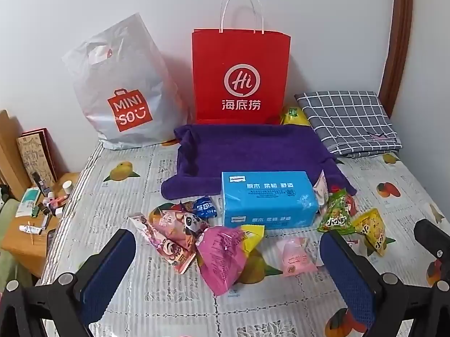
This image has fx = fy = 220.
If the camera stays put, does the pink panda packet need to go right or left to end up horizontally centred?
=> Left.
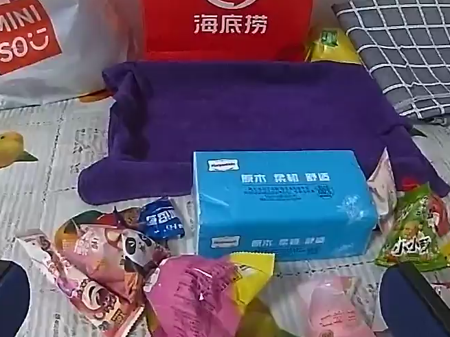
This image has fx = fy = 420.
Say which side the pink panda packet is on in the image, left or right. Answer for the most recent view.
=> Right.
